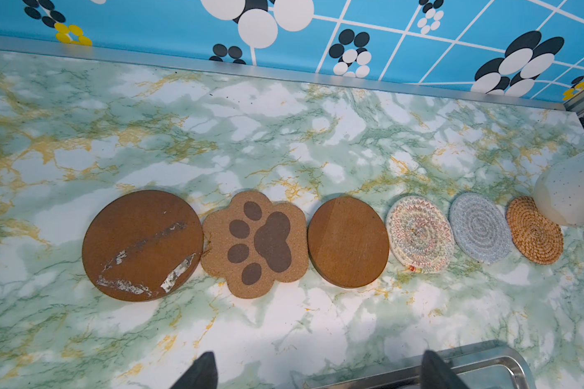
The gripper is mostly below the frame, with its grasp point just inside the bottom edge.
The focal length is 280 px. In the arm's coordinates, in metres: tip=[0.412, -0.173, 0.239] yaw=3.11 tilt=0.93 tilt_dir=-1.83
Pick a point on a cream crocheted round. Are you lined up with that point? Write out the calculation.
Cream crocheted round: at (420, 234)
Spot straight below the gripper: (251, 350)
Gap right in the image ≈ 0.220 m
Gap up in the image ≈ 0.137 m
Image right, in the arm's axes = (cos(yaw), sin(yaw)) = (cos(3.11), sin(3.11)) = (-1.000, 0.032)
Image up, in the arm's axes = (-sin(yaw), cos(yaw)) = (-0.032, -1.000)
Move = gap right · image right + gap up · image up = 0.220 · (-1.000, 0.032) + 0.137 · (-0.032, -1.000) = (-0.224, -0.130) m
New position = tip + move = (0.412, -0.173) + (-0.224, -0.130) = (0.188, -0.303) m
Length of the move = √((-0.224)² + (-0.130)²) = 0.259 m
Lined up (within 0.02 m)? 0.259 ≥ 0.02, so no
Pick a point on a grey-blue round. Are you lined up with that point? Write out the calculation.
Grey-blue round: at (479, 226)
Spot straight below the gripper: (251, 350)
Gap right in the image ≈ 0.324 m
Gap up in the image ≈ 0.156 m
Image right, in the arm's axes = (cos(yaw), sin(yaw)) = (cos(3.11), sin(3.11)) = (-1.000, 0.032)
Image up, in the arm's axes = (-sin(yaw), cos(yaw)) = (-0.032, -1.000)
Move = gap right · image right + gap up · image up = 0.324 · (-1.000, 0.032) + 0.156 · (-0.032, -1.000) = (-0.329, -0.146) m
New position = tip + move = (0.412, -0.173) + (-0.329, -0.146) = (0.083, -0.319) m
Length of the move = √((-0.329)² + (-0.146)²) = 0.360 m
Lined up (within 0.02 m)? 0.360 ≥ 0.02, so no
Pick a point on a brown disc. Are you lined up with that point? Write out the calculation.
Brown disc: at (141, 244)
Spot straight below the gripper: (251, 350)
Gap right in the image ≈ -0.123 m
Gap up in the image ≈ 0.095 m
Image right, in the arm's axes = (cos(yaw), sin(yaw)) = (cos(3.11), sin(3.11)) = (-1.000, 0.032)
Image up, in the arm's axes = (-sin(yaw), cos(yaw)) = (-0.032, -1.000)
Move = gap right · image right + gap up · image up = -0.123 · (-1.000, 0.032) + 0.095 · (-0.032, -1.000) = (0.120, -0.099) m
New position = tip + move = (0.412, -0.173) + (0.120, -0.099) = (0.532, -0.272) m
Length of the move = √(0.120² + (-0.099)²) = 0.156 m
Lined up (within 0.02 m)? 0.156 ≥ 0.02, so no
